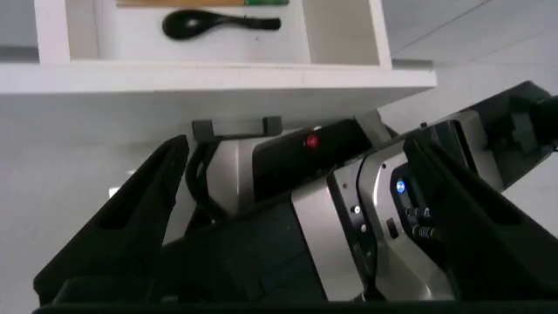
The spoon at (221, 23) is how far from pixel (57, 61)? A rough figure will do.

213 mm or so.

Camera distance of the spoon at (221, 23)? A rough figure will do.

It's 370 mm away.

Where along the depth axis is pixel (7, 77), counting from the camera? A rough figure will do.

About 156 mm.

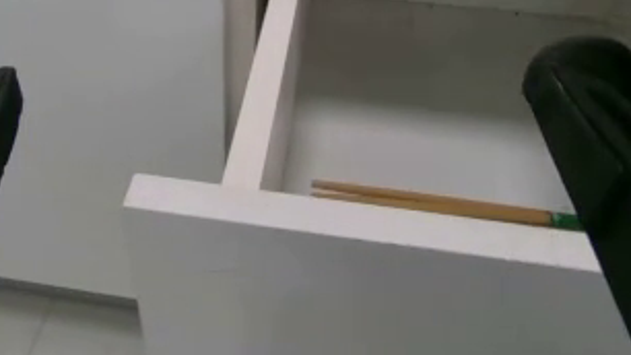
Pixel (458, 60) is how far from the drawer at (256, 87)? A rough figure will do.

275 mm or so.

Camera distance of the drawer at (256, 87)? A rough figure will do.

It's 376 mm away.

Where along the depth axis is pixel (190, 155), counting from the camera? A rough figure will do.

About 519 mm.

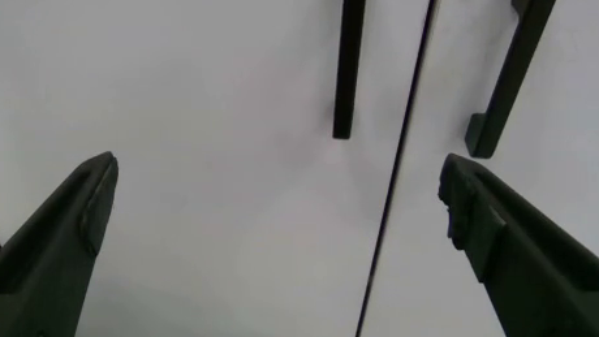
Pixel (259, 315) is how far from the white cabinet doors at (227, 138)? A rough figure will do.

211 mm or so.

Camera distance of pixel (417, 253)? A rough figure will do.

It's 328 mm away.

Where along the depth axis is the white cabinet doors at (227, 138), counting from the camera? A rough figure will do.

About 301 mm.

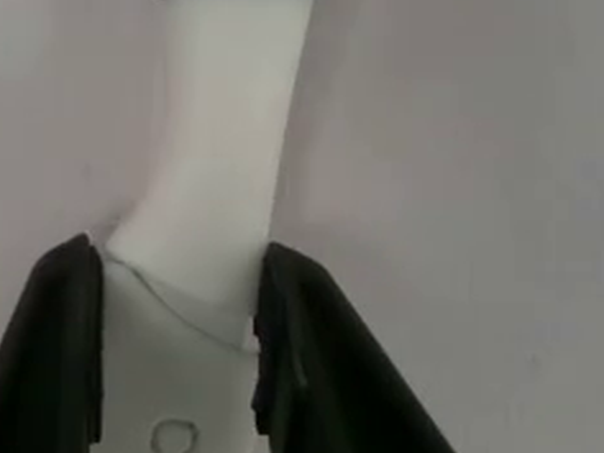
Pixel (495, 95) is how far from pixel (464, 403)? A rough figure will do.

63 mm or so.

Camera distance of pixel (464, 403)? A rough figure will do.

It's 185 mm away.

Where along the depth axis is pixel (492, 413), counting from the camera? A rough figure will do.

About 188 mm.

